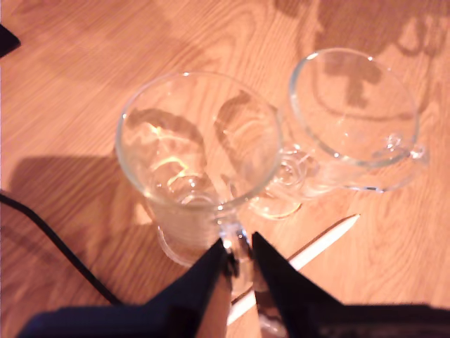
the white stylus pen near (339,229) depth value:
24.1 cm
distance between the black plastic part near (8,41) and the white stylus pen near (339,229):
29.0 cm
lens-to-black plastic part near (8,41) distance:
24.2 cm
